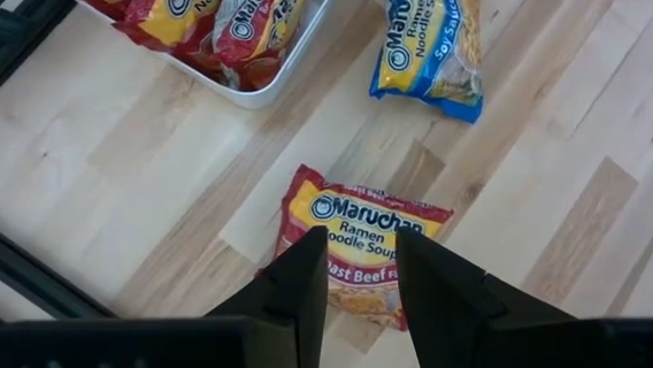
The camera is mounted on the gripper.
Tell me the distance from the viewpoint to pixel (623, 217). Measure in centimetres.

37.6 centimetres

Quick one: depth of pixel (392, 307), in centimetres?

31.8 centimetres

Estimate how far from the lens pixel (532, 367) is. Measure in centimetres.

4.7 centimetres

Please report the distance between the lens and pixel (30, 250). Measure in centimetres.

31.1 centimetres

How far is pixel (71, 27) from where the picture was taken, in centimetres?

32.4 centimetres

